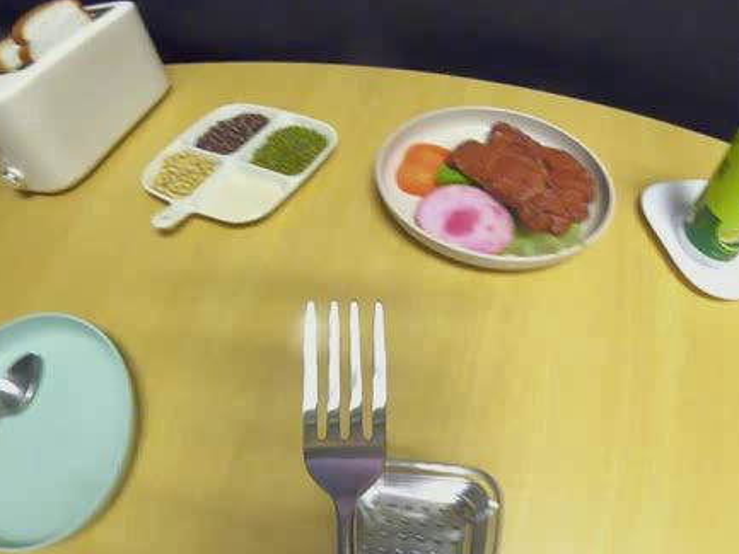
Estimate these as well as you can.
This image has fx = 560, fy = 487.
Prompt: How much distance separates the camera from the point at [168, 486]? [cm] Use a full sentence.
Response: In camera coordinates, the point at [168, 486] has a depth of 33.2 cm.

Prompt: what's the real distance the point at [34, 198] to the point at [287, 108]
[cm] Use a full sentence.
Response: Taking depth into account, the point at [34, 198] and the point at [287, 108] are 30.0 cm apart.

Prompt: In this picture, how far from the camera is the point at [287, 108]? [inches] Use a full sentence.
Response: From the viewpoint of this photo, the point at [287, 108] is 23.2 in away.

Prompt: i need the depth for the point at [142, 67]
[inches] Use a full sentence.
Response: The estimated depth of the point at [142, 67] from the camera is 22.4 in.

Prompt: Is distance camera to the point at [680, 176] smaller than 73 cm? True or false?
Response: True.

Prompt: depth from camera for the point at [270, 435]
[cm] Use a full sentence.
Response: The point at [270, 435] sits 35.3 cm from the camera.

